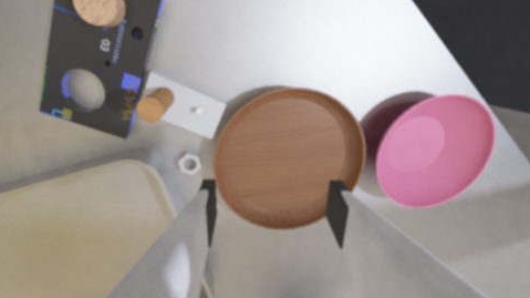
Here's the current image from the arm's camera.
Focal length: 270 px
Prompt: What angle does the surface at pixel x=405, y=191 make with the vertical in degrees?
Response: 43°.

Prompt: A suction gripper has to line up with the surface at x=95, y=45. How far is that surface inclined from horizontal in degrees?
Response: 0°.

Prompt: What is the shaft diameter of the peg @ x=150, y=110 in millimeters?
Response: 17 millimeters.

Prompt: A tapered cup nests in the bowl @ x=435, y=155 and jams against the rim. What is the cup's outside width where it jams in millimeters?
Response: 111 millimeters.

